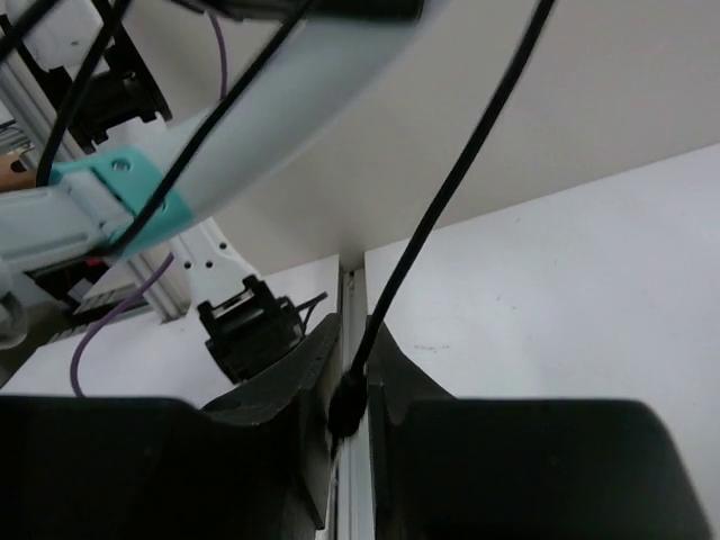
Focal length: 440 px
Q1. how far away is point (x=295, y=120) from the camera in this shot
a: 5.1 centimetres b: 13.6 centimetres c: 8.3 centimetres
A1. b: 13.6 centimetres

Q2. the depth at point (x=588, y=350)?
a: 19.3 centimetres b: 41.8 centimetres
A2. b: 41.8 centimetres

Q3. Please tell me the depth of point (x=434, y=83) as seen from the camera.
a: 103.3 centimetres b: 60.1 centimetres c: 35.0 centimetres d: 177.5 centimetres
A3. b: 60.1 centimetres

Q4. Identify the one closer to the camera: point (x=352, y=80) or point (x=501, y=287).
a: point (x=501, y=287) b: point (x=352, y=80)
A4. b: point (x=352, y=80)

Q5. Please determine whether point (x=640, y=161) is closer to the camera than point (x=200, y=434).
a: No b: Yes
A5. a: No

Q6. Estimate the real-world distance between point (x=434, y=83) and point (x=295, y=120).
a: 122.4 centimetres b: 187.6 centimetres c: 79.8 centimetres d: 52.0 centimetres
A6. d: 52.0 centimetres

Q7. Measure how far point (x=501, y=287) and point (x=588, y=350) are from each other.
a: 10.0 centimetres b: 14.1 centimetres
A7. b: 14.1 centimetres

